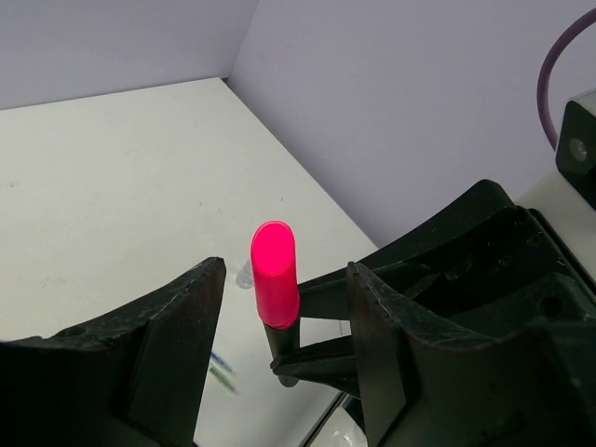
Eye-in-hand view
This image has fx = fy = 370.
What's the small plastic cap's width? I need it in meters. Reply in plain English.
Best guess: 0.014 metres.
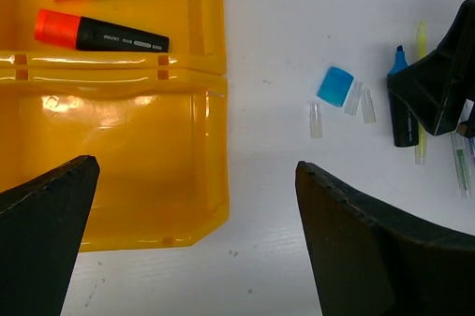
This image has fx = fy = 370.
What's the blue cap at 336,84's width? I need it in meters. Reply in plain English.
Best guess: 0.025 metres.
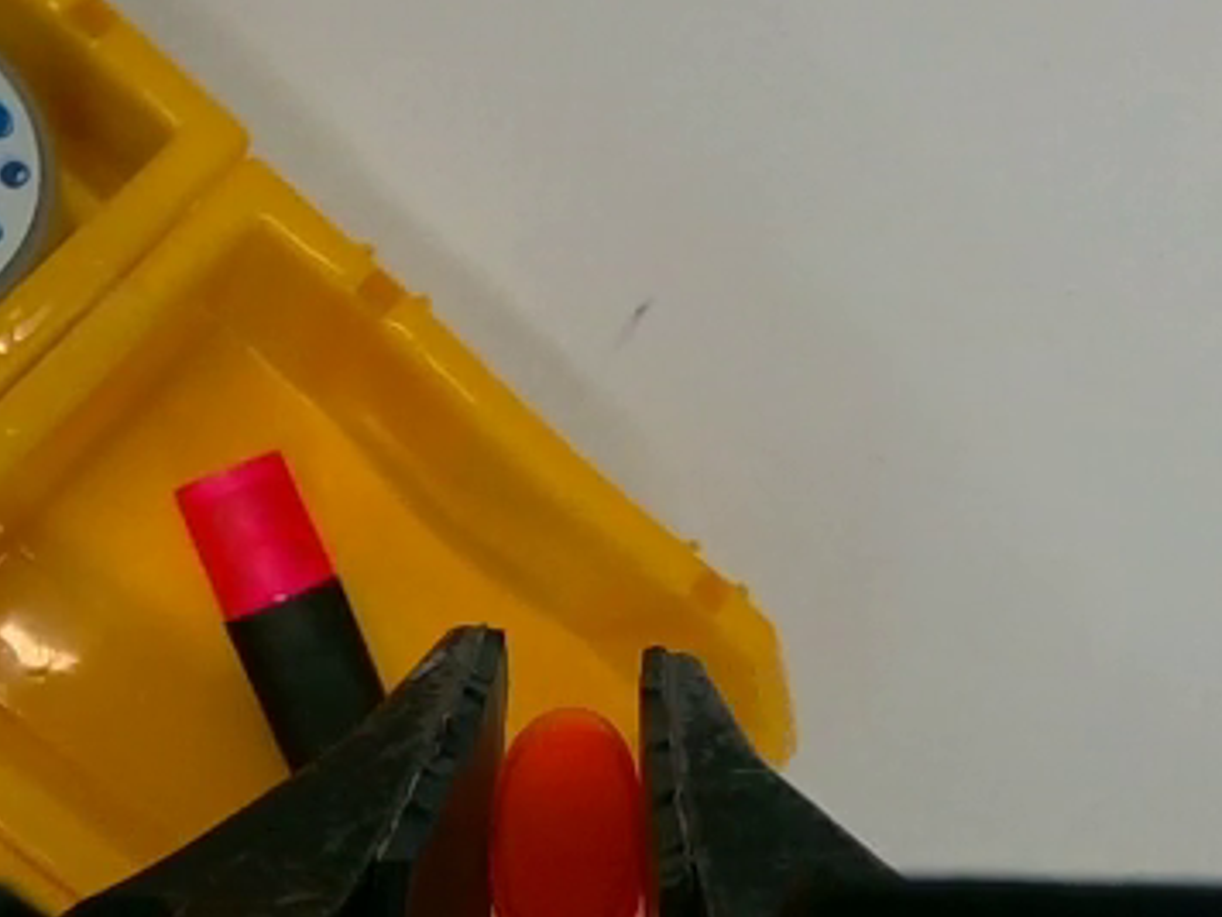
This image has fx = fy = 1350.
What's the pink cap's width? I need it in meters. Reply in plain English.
Best guess: 0.026 metres.
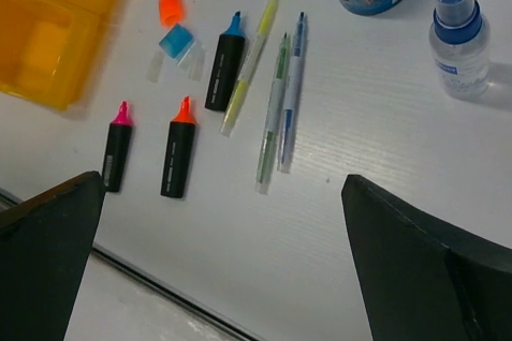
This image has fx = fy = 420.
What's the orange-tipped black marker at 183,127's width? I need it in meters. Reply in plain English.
Best guess: 0.026 metres.
